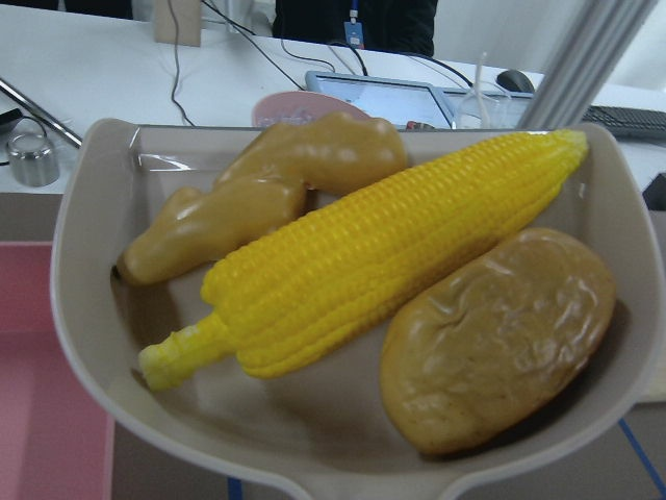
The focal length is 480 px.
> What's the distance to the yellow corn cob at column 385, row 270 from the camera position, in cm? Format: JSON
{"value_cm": 17}
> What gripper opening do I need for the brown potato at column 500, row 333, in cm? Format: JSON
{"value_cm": 5}
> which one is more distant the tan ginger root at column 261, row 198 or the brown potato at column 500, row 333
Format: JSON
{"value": "tan ginger root"}
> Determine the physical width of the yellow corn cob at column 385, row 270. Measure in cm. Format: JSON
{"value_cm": 5}
